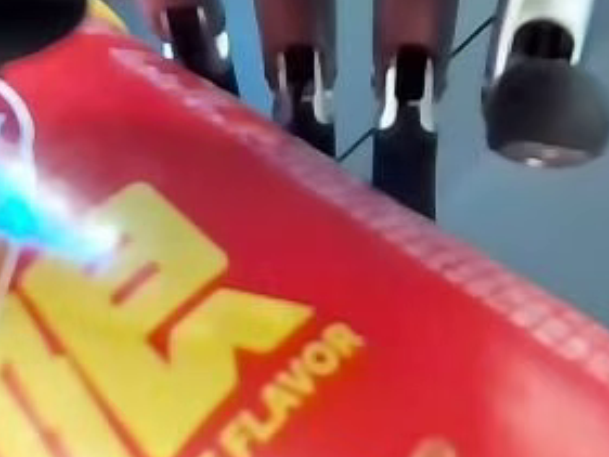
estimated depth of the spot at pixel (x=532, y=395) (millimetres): 63
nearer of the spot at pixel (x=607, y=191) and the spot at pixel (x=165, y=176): spot at pixel (x=165, y=176)
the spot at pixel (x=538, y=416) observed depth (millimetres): 62
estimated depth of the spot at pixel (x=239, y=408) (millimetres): 68
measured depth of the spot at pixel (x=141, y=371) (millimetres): 74
